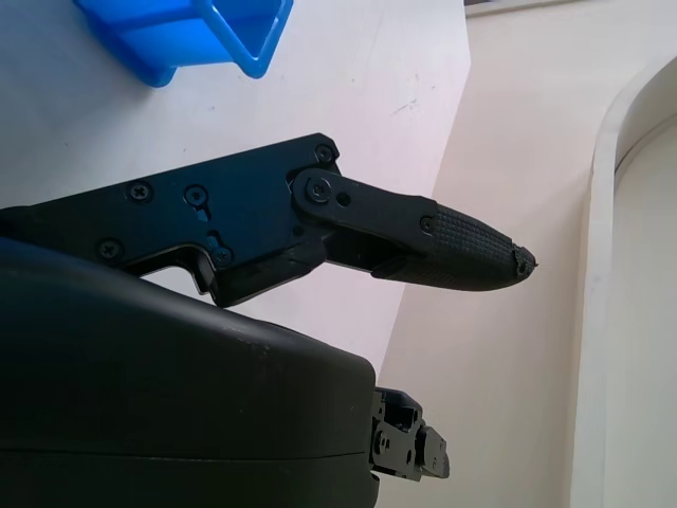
Pick the farther one: the point at (369, 55) or the point at (541, 103).
the point at (541, 103)
Is the point at (627, 440) further away from the camera than the blue tray at (191, 32)? Return a boolean.
true
Find the distance between the point at (152, 83) and the camera. Say it as you would aloud.
twenty-two centimetres
Figure out whether the point at (179, 248) or the point at (560, 21) is nearer the camera.
the point at (179, 248)
camera to the point at (518, 96) distance pls
Say it as you would aloud.
seventy-eight centimetres
How far do you reckon the blue tray at (191, 32) is from the point at (541, 103)? Say it as you would aloud.
seventy-four centimetres
